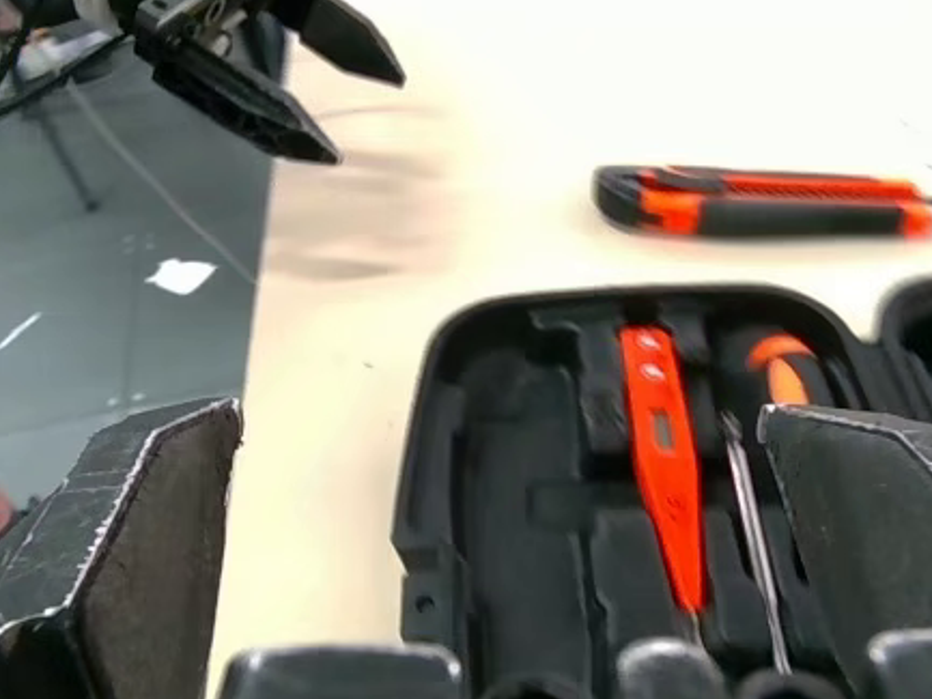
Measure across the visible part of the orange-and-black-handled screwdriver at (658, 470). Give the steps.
True span ≈ 1.9 cm
Endpoints: (635, 474), (697, 465)
Apparent span = √((697 - 635)² + (474 - 465)²) = 63 px
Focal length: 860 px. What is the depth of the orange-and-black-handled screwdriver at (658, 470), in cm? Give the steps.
Depth = focal length · true span / apparent span = 860 · 1.9 / 63 = 25.9 cm
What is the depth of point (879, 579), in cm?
7.8
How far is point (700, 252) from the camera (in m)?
0.35
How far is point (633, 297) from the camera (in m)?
0.29
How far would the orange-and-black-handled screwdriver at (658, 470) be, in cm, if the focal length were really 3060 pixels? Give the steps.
Depth = focal length · true span / apparent span = 3060 · 1.9 / 63 = 92.3 cm
